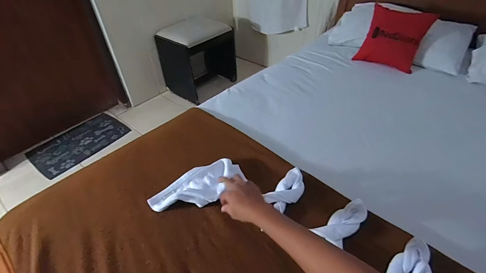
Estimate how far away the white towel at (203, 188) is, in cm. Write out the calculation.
Edge pixels: (156, 212), (236, 164)
Actual span ≈ 24.2 cm
Span in pixels = √((236 − 156)² + (212 − 164)²) = 93 px
Focal length ≈ 250 px
Depth = focal length × actual span / span in pixels = 250 × 24.2 / 93 = 65.1 cm
